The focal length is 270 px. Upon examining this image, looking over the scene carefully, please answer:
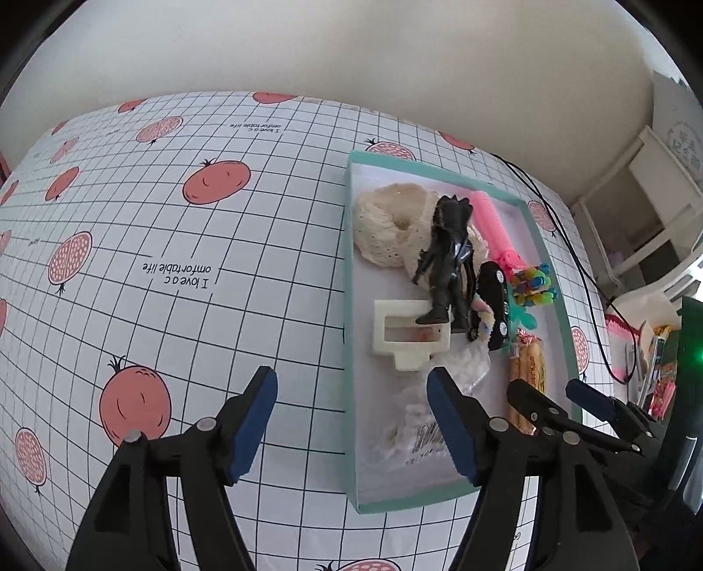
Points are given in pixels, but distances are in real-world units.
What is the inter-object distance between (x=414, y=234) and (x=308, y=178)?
128 millimetres

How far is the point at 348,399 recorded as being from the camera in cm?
16.1

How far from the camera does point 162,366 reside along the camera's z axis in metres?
0.152

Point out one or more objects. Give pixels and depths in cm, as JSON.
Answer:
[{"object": "tray", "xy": [349, 352], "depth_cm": 17.0}]

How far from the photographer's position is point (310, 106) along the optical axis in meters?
0.307

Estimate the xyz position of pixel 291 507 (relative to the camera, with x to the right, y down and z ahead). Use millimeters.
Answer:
(-39, 134, 135)

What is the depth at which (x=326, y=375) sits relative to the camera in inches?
6.97

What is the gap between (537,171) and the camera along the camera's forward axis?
1.339ft

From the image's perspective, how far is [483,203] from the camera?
0.255 meters

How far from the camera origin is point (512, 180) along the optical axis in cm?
34.5

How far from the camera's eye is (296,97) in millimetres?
312

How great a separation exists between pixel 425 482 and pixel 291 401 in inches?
4.43

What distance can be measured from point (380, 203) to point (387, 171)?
0.175 feet

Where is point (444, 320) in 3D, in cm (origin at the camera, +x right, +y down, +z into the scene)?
(5.6, 1.1, 15.4)

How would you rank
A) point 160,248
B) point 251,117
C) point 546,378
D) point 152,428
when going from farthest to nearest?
point 251,117 → point 546,378 → point 160,248 → point 152,428

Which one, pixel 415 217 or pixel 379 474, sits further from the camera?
pixel 415 217

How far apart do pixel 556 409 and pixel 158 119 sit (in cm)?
53.6
